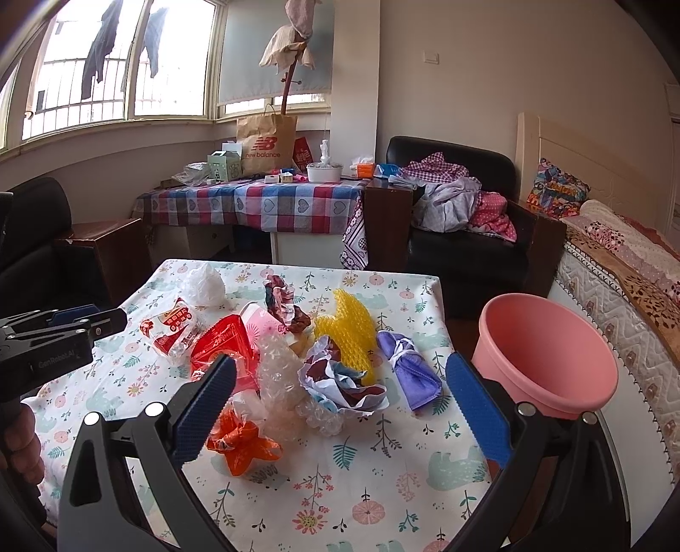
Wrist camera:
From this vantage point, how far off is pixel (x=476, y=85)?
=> Maybe 115.7 cm.
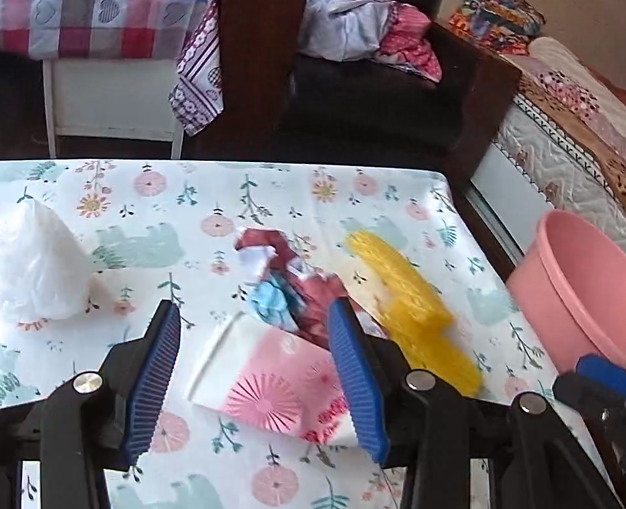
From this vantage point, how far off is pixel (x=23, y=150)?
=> Maybe 89.1 cm.
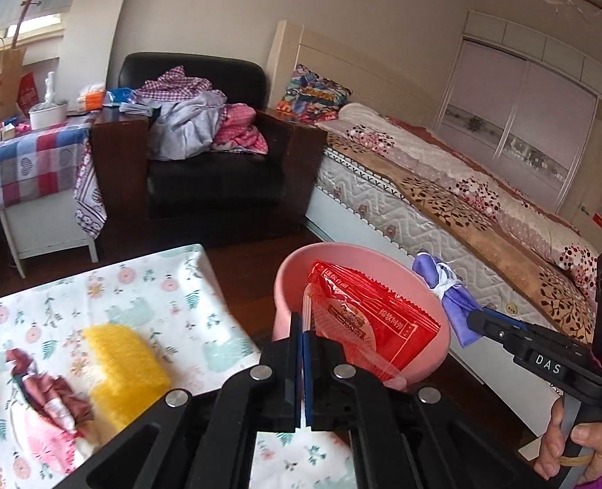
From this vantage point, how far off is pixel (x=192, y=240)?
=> Maybe 99.8 cm.
